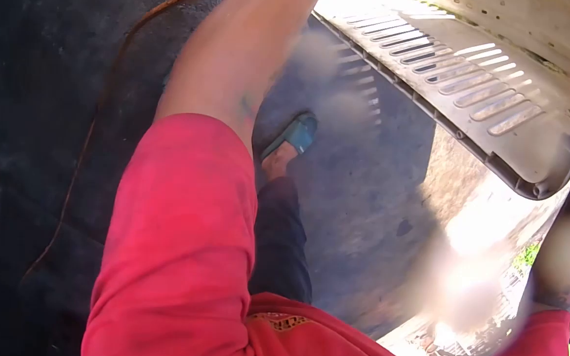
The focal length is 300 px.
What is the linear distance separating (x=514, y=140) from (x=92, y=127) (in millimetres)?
1065

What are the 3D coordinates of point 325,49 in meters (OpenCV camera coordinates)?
(0.141, -0.458, 0.998)

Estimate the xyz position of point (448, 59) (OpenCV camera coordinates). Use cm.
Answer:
(31.5, -22.9, 49.1)

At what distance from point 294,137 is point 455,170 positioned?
3.388 feet

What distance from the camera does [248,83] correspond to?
7.74 inches

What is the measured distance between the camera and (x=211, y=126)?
0.171m

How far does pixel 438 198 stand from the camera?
1.688 m

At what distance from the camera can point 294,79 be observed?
102.9 centimetres

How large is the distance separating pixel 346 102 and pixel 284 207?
1.728 ft

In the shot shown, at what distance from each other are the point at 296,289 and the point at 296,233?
0.554 ft

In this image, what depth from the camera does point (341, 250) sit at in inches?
64.66

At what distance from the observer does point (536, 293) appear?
23.8 centimetres

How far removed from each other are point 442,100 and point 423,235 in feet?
5.791

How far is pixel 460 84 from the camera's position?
433 millimetres

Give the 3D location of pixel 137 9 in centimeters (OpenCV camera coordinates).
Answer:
(-43.8, -48.1, 69.9)

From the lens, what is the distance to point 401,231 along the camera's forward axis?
181.1 centimetres

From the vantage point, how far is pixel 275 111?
3.493 ft
